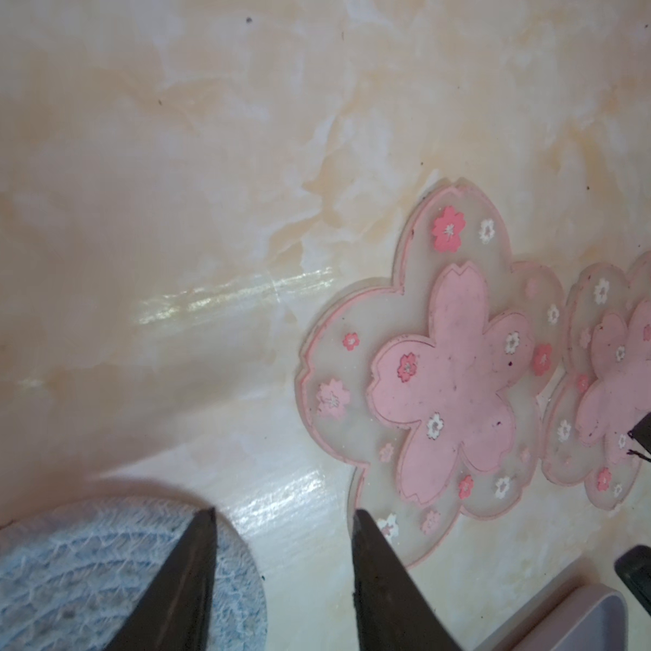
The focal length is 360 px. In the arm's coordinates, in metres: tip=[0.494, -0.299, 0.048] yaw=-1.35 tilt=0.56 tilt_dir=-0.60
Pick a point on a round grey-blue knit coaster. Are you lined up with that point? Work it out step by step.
Round grey-blue knit coaster: at (50, 586)
Where the gripper would land: (239, 470)
Error right in the image ≈ -0.056 m
Error up in the image ≈ -0.021 m
Image right, in the arm's axes = (cos(yaw), sin(yaw)) = (cos(-1.35), sin(-1.35)) = (0.219, -0.976)
Image up, in the arm's axes = (-sin(yaw), cos(yaw)) = (0.976, 0.219)
Move = error right × image right + error up × image up = -0.056 × (0.219, -0.976) + (-0.021) × (0.976, 0.219) = (-0.033, 0.050) m
Target = tip + move = (0.494, -0.299) + (-0.033, 0.050) = (0.461, -0.249) m
Distance to move = √((-0.033)² + 0.050²) = 0.060 m
Lined up (within 0.02 m)? 0.060 ≥ 0.02, so no
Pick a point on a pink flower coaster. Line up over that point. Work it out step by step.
Pink flower coaster: at (429, 358)
Where the gripper would land: (239, 470)
Error right in the image ≈ 0.085 m
Error up in the image ≈ 0.029 m
Image right, in the arm's axes = (cos(yaw), sin(yaw)) = (cos(-1.35), sin(-1.35)) = (0.219, -0.976)
Image up, in the arm's axes = (-sin(yaw), cos(yaw)) = (0.976, 0.219)
Move = error right × image right + error up × image up = 0.085 × (0.219, -0.976) + 0.029 × (0.976, 0.219) = (0.047, -0.077) m
Target = tip + move = (0.494, -0.299) + (0.047, -0.077) = (0.541, -0.376) m
Distance to move = √(0.047² + (-0.077)²) = 0.090 m
Lined up before moving (within 0.02 m)? 0.090 ≥ 0.02, so no
